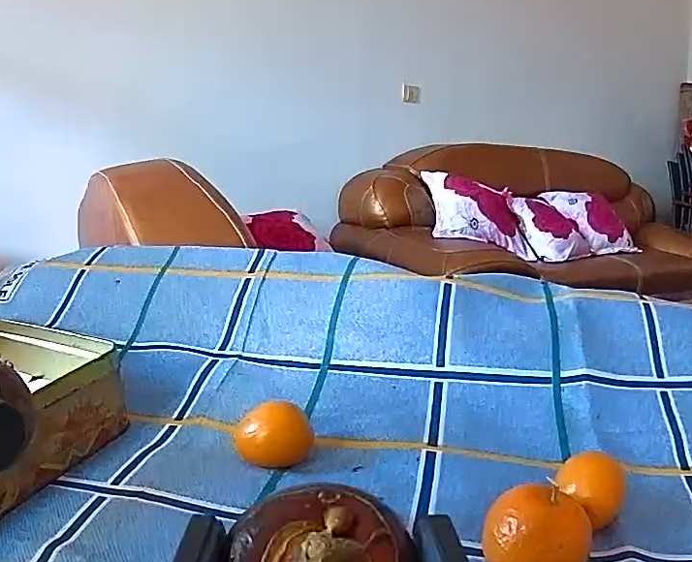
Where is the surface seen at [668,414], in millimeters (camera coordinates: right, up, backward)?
(207, -77, -333)

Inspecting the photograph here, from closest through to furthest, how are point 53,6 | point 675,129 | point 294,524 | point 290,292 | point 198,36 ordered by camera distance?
point 294,524, point 290,292, point 53,6, point 198,36, point 675,129

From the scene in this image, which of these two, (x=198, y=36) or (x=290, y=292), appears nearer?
(x=290, y=292)

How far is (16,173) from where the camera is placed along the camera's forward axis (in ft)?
7.284

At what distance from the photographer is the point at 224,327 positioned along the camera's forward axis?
0.437 metres

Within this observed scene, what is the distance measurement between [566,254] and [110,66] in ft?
6.992

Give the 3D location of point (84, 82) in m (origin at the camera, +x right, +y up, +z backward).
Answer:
(-1.079, 0.878, -2.261)

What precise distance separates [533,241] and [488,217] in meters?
0.234

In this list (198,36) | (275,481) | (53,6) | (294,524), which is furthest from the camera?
(198,36)

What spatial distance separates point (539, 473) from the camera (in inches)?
11.57

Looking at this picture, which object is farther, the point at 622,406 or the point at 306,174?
the point at 306,174

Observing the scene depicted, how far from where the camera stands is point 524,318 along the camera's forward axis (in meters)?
0.405

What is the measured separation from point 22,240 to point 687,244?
341.4 cm

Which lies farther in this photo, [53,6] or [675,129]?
[675,129]

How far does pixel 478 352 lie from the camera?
15.30 inches

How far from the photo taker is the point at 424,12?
287.5 cm

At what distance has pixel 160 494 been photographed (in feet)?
0.883

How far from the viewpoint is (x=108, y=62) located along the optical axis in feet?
7.496

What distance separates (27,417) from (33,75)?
2.517 m

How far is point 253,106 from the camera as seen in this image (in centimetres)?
262.1

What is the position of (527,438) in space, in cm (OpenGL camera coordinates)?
(10.8, -8.9, -32.9)

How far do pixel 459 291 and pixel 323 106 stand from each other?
8.196 ft

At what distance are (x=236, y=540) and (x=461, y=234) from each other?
7.880 feet
